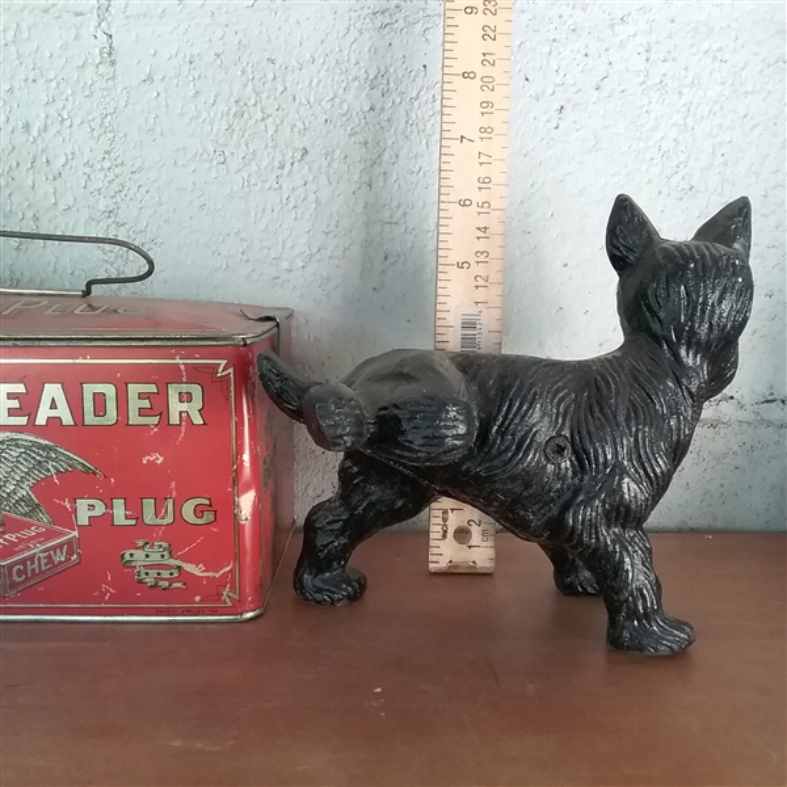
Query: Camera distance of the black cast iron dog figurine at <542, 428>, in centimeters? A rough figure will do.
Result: 39 centimeters
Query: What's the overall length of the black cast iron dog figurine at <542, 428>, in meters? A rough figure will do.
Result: 0.17 meters
